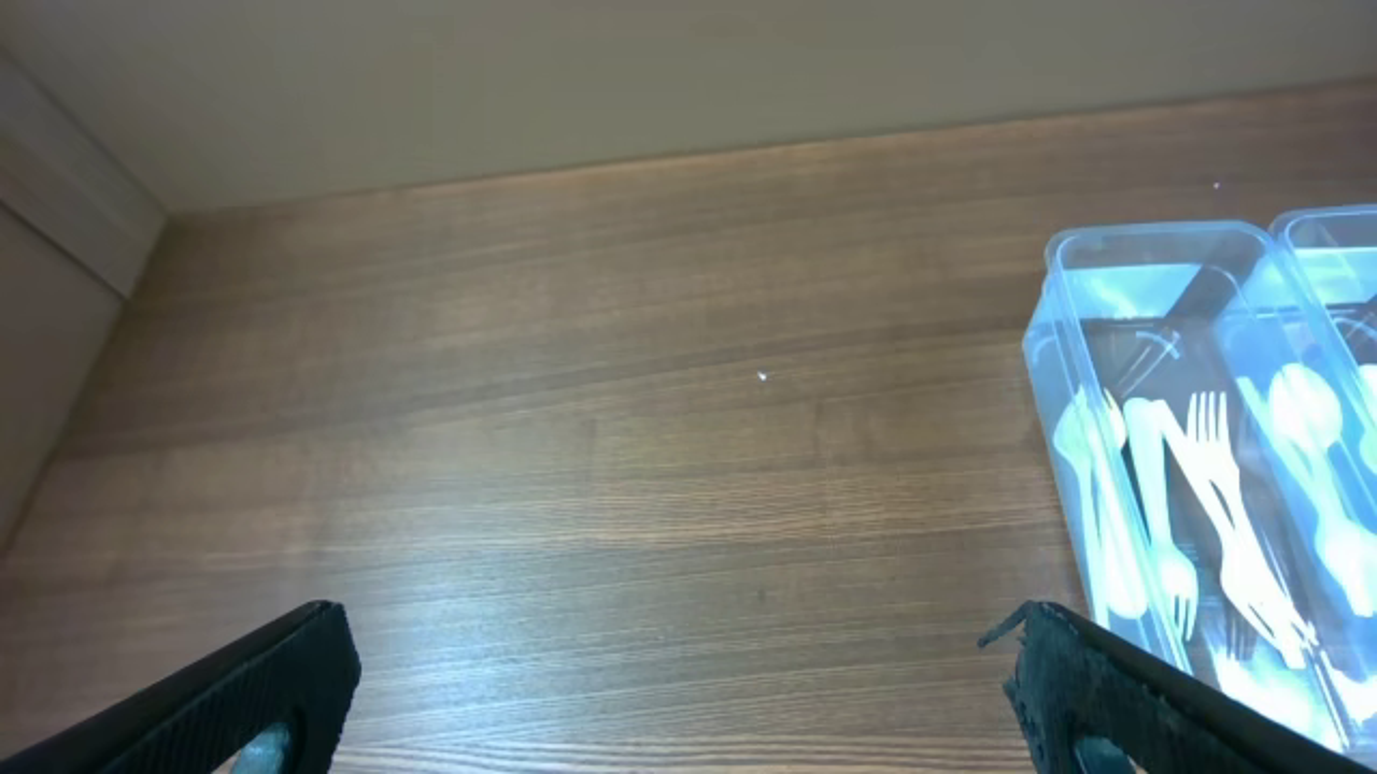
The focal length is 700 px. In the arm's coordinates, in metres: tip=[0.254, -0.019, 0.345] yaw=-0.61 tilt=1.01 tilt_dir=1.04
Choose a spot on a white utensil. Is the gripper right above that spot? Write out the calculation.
White utensil: pixel (1177, 581)
Going straight down, the gripper lands at: (763, 770)
Error right in the picture ≈ 0.254 m
Error up in the picture ≈ 0.098 m
Picture right, in the arm's axes = (cos(yaw), sin(yaw)) = (cos(-0.61), sin(-0.61)) = (0.820, -0.573)
Picture up, in the arm's axes = (-sin(yaw), cos(yaw)) = (0.573, 0.820)
Move = error right * picture right + error up * picture up = 0.254 * (0.820, -0.573) + 0.098 * (0.573, 0.820) = (0.264, -0.065) m
New position = tip + move = (0.254, -0.019) + (0.264, -0.065) = (0.518, -0.084) m
Distance to move = sqrt(0.264^2 + (-0.065)^2) = 0.272 m
Lined up (within 0.02 m)? 0.272 >= 0.02, so no
